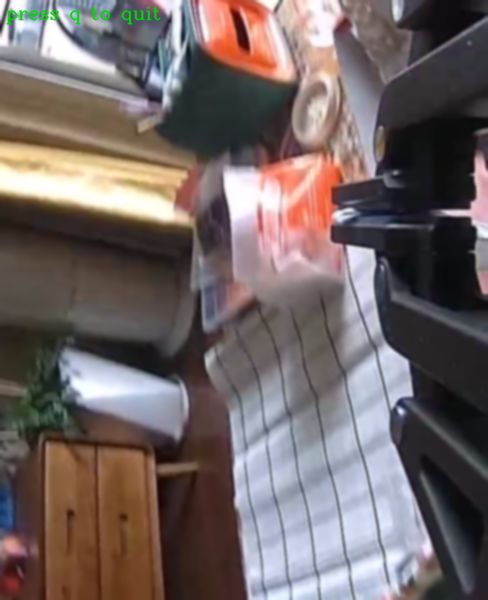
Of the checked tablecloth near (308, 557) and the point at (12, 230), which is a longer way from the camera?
The point at (12, 230), I'd say.
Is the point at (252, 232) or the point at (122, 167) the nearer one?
The nearer one is the point at (252, 232).
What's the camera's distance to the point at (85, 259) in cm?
The camera is 195cm from the point at (85, 259).
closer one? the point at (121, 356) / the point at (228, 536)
It's the point at (228, 536).
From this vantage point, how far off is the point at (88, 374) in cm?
That's 189cm.
